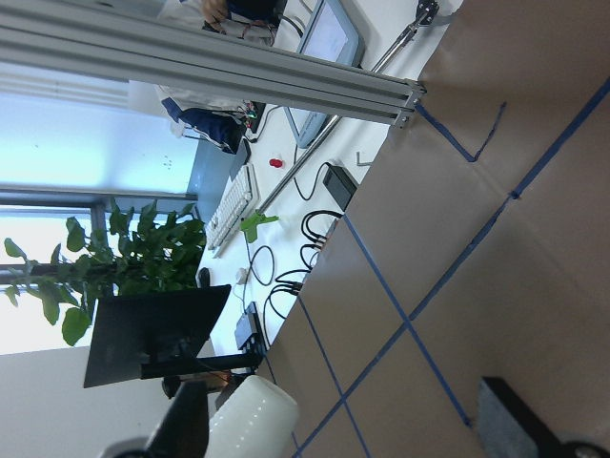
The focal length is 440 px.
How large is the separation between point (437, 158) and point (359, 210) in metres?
0.19

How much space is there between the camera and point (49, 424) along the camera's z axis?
7.143 feet

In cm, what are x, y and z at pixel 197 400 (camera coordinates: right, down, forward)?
(-3.3, 5.2, 13.3)

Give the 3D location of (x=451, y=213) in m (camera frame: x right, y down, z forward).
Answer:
(0.195, -0.021, 0.598)

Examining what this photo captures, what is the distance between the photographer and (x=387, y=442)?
2.326 feet

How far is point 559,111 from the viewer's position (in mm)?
473

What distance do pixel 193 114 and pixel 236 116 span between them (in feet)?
0.51

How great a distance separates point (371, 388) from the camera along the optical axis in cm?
74.5

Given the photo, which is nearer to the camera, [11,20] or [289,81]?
[11,20]

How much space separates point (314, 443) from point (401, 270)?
455 mm

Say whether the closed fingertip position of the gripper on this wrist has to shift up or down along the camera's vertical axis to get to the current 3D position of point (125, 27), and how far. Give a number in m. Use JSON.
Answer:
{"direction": "up", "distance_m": 0.257}

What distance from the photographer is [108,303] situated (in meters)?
0.99

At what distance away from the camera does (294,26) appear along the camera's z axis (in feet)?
3.69

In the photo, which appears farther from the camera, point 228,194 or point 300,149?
point 228,194

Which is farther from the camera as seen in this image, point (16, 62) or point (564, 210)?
point (564, 210)

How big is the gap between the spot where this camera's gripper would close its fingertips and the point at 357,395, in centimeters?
66.4

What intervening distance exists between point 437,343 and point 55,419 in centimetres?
228.4

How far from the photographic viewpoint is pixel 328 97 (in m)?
0.58

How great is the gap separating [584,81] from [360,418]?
608 millimetres

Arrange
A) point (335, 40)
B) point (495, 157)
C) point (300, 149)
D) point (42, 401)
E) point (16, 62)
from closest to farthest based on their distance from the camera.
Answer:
point (16, 62), point (495, 157), point (335, 40), point (300, 149), point (42, 401)

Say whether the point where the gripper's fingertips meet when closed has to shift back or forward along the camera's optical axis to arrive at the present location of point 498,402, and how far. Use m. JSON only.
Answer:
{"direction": "back", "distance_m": 0.032}

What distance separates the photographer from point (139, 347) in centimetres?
118.3

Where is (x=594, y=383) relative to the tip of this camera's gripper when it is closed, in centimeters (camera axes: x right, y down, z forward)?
(27.6, 9.7, 28.1)

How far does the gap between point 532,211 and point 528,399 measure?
0.21 m

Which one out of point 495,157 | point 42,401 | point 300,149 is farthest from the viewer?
point 42,401

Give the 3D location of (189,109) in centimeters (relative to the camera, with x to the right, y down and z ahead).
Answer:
(-41.6, -42.2, 156.5)

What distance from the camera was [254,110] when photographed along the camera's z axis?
1.32 meters
